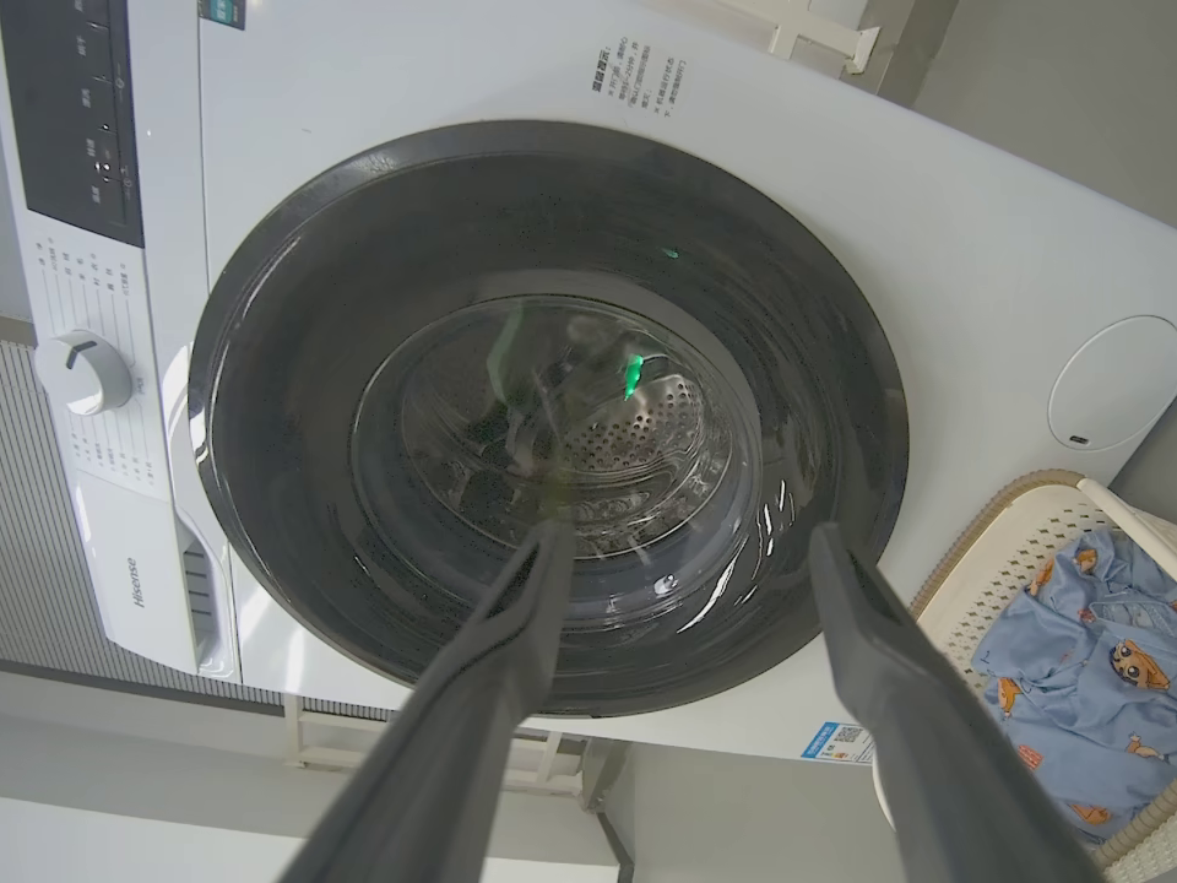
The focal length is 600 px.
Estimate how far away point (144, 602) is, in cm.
45.1
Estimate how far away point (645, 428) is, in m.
0.446
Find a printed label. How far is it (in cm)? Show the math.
Pixel: (639, 75)
Opposite edges: (595, 60), (680, 89)
Size in the image = sqrt((680 - 595)^2 + (89 - 60)^2) = 90 px
Physical size: about 4.4 cm
Depth = focal length * physical size / size in the image = 600 * 4.4 / 90 = 29.3 cm
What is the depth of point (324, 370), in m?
0.353
